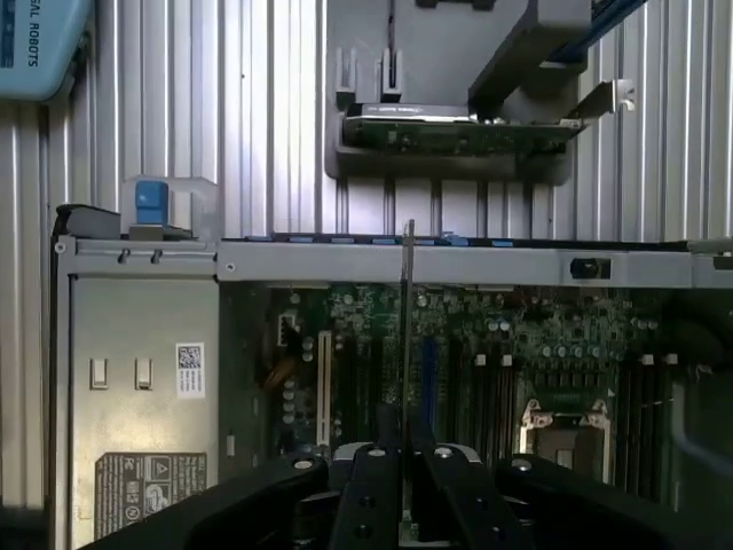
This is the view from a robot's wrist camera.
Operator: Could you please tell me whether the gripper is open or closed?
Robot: Closed on a thin card
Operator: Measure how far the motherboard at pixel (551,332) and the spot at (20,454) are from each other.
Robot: approx 0.440 m
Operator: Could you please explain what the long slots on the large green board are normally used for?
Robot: They are normally used for plugging in expansion cards or memory modules.
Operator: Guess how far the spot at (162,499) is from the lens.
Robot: I'd estimate 0.206 m.
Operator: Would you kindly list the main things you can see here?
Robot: Open computer chassis, circuit boards, grey holder, ridged metal surface, black gripper
